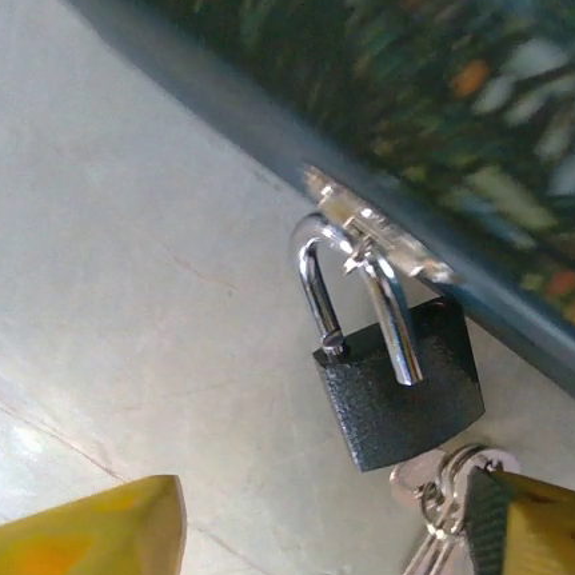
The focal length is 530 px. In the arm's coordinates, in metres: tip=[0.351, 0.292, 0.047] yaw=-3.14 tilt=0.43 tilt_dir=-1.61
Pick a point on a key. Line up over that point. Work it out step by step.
Key: pixel (438, 511)
Where the gripper would land: (324, 448)
Error right in the picture ~ 0.027 m
Error up in the picture ~ -0.015 m
Picture right, in the arm's axes = (cos(yaw), sin(yaw)) = (cos(-3.14), sin(-3.14)) = (-1.000, -0.002)
Picture up, in the arm's axes = (-sin(yaw), cos(yaw)) = (0.002, -1.000)
Move = error right * picture right + error up * picture up = 0.027 * (-1.000, -0.002) + (-0.015) * (0.002, -1.000) = (-0.027, 0.015) m
Target = tip + move = (0.351, 0.292) + (-0.027, 0.015) = (0.324, 0.307) m
Length of the move = sqrt((-0.027)**2 + 0.015**2) = 0.031 m
Lined up before moving (within 0.02 m)? 0.031 >= 0.02, so no
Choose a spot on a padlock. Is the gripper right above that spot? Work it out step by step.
Padlock: pixel (398, 376)
Where the gripper would land: (324, 448)
Error right in the picture ~ 0.014 m
Error up in the picture ~ 0.021 m
Picture right, in the arm's axes = (cos(yaw), sin(yaw)) = (cos(-3.14), sin(-3.14)) = (-1.000, -0.002)
Picture up, in the arm's axes = (-sin(yaw), cos(yaw)) = (0.002, -1.000)
Move = error right * picture right + error up * picture up = 0.014 * (-1.000, -0.002) + 0.021 * (0.002, -1.000) = (-0.014, -0.021) m
Target = tip + move = (0.351, 0.292) + (-0.014, -0.021) = (0.337, 0.271) m
Length of the move = sqrt((-0.014)**2 + (-0.021)**2) = 0.025 m
Lined up (within 0.02 m)? 0.025 >= 0.02, so no
